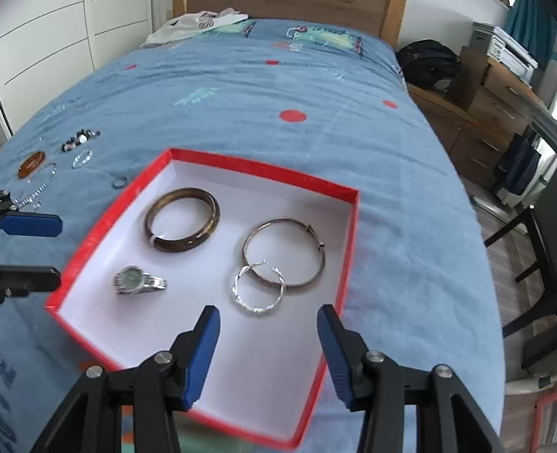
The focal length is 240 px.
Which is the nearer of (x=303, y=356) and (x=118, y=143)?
(x=303, y=356)

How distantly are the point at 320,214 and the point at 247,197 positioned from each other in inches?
2.93

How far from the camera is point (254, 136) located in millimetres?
317

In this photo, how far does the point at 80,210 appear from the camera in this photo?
0.213 m

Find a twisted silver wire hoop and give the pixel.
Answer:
(259,290)

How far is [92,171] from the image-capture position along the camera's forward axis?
0.255 m

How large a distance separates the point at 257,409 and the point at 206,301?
89mm

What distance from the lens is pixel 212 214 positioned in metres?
0.218

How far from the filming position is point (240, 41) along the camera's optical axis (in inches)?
33.49

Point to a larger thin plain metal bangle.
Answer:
(285, 253)

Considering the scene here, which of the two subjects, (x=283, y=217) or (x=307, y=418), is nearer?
(x=307, y=418)

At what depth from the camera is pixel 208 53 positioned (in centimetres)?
68.0

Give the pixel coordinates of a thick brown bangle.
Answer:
(181,220)

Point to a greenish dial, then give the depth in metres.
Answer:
(138, 281), 0.162 metres

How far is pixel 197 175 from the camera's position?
25.2 cm

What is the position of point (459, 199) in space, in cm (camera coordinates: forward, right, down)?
(30.1, 28.1, -4.8)

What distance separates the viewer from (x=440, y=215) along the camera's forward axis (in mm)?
260

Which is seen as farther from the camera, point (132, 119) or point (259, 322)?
point (132, 119)

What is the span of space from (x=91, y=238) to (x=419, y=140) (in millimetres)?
523

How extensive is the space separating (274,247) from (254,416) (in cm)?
13.6

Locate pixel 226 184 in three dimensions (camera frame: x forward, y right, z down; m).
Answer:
(0.250, -0.054, -0.045)
